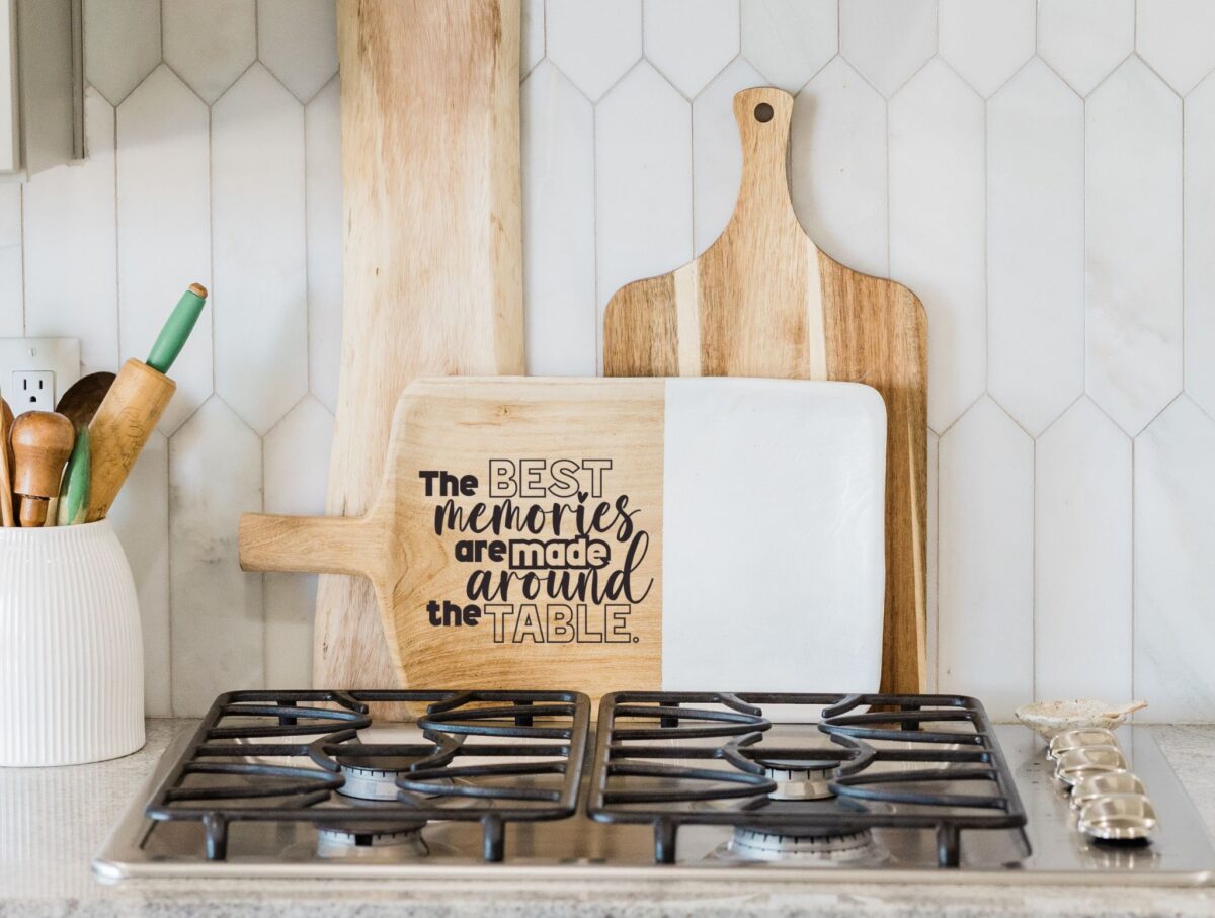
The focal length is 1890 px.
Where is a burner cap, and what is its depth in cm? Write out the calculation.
Position in the image: (804, 845)
Edges: (729, 843), (881, 850)
Size in pixels = sqrt((881 - 729)^2 + (850 - 843)^2) = 152 px
True size ≈ 10.1 cm
Depth = focal length * true size / size in pixels = 1890 * 10.1 / 152 = 125.6 cm
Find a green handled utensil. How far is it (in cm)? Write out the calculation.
Position in the image: (75, 484)
Edges: (68, 524), (85, 425)
Size in pixels = sqrt((85 - 68)^2 + (524 - 425)^2) = 100 px
True size ≈ 7.7 cm
Depth = focal length * true size / size in pixels = 1890 * 7.7 / 100 = 145.5 cm
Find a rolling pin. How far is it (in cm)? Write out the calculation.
Position in the image: (136, 406)
Edges: (85, 520), (196, 284)
Size in pixels = sqrt((196 - 85)^2 + (520 - 284)^2) = 261 px
True size ≈ 20.4 cm
Depth = focal length * true size / size in pixels = 1890 * 20.4 / 261 = 147.7 cm
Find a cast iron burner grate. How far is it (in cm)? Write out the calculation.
Position in the image: (423, 782)
Edges: (164, 778), (583, 753)
Size in pixels = sqrt((583 - 164)^2 + (778 - 753)^2) = 420 px
True size ≈ 30.5 cm
Depth = focal length * true size / size in pixels = 1890 * 30.5 / 420 = 137.2 cm
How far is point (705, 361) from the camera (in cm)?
155.4
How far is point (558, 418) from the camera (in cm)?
152.6
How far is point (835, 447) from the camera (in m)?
1.513
